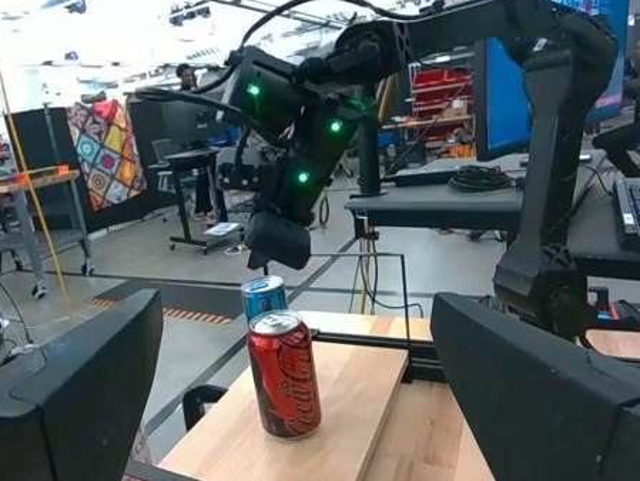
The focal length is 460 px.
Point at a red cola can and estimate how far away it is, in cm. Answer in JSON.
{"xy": [278, 338], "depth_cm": 45.2}
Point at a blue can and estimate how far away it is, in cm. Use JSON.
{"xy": [262, 290], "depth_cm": 53.9}
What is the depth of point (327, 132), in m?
0.43
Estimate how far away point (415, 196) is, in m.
1.06
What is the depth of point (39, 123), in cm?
487.0
